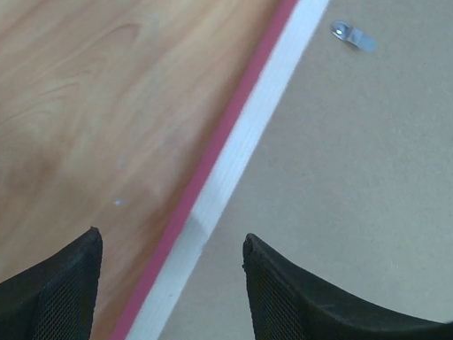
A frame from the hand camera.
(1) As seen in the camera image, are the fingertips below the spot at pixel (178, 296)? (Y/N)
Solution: N.
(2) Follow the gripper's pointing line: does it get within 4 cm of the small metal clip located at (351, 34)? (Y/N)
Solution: N.
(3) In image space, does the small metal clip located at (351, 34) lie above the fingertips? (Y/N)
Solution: Y.
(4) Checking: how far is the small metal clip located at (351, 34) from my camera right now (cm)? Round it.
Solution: 19
